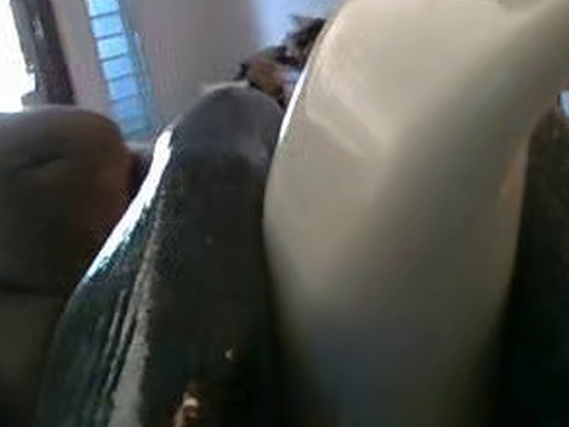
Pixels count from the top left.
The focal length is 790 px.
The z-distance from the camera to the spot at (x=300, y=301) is 6.2 cm.
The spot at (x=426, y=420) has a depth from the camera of 6.5 cm.
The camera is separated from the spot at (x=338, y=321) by 6.1 cm.
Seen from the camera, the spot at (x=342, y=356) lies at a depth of 6.2 cm.
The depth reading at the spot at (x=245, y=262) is 6.3 cm.
